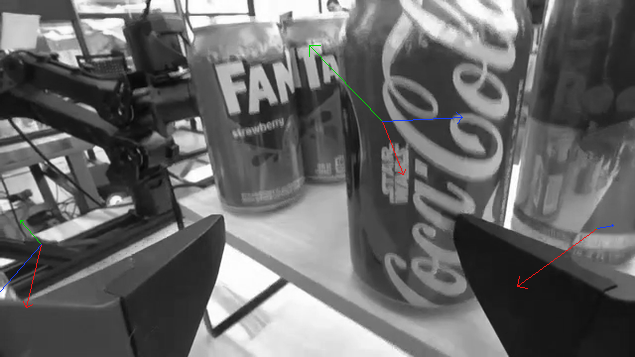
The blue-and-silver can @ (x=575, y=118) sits 4.1 inches from the gripper's fingertips.
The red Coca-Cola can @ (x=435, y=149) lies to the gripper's right.
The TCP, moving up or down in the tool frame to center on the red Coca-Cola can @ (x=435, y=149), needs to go 1.1 inches up.
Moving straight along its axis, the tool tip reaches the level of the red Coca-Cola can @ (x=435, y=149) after 0.2 inches.
